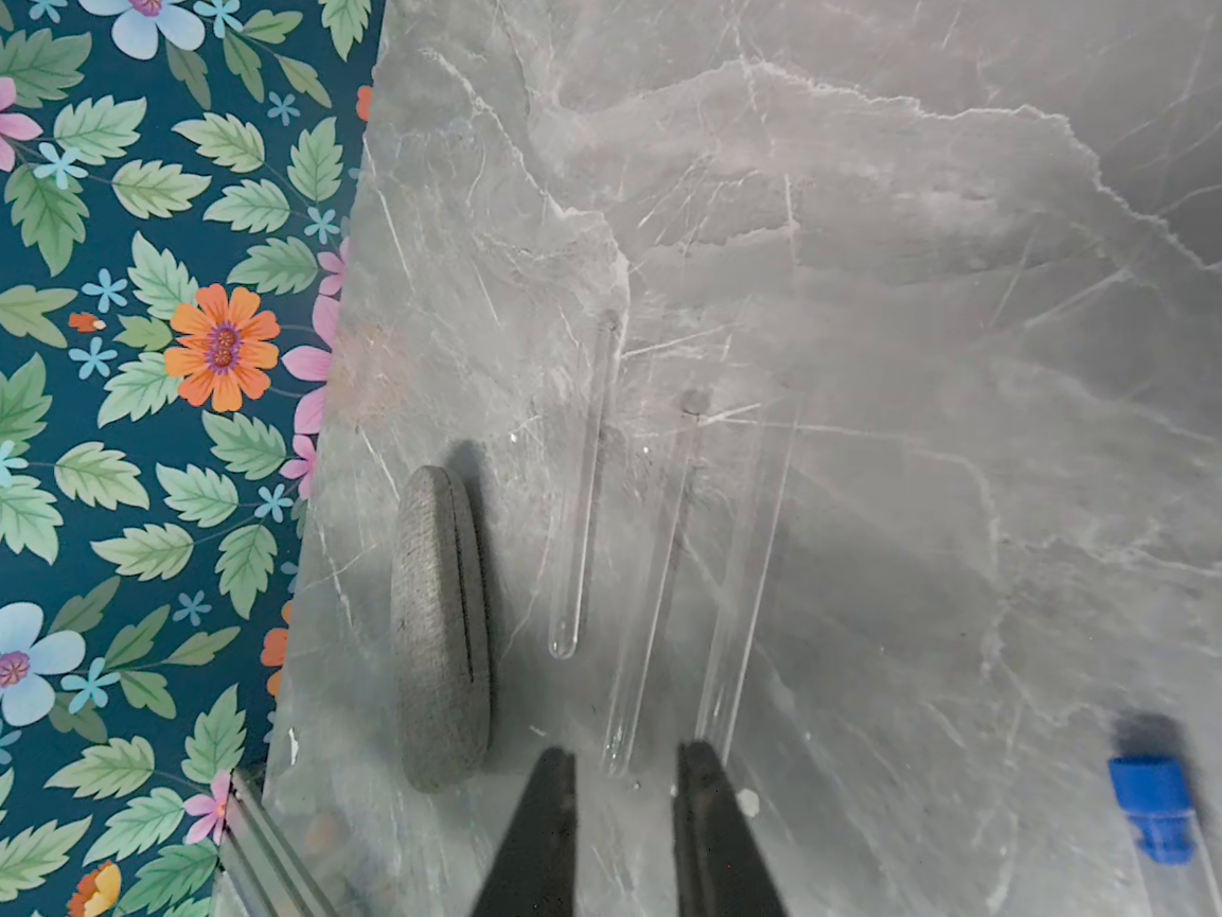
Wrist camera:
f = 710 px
how wide the thick grey speckled cylinder is?
Options: 81mm | 121mm | 54mm
Answer: 54mm
From this vantage point, how far off is the aluminium frame rail?
Options: 312mm | 1552mm | 909mm | 533mm
Answer: 533mm
If I'm looking through this camera, how far away is the thick grey speckled cylinder?
Options: 375mm | 598mm
Answer: 375mm
How far would I have to move to get from the thick grey speckled cylinder at pixel (438,628) to the aluminium frame rail at pixel (286,871) in a straight line?
Options: 171mm | 313mm | 93mm
Answer: 313mm
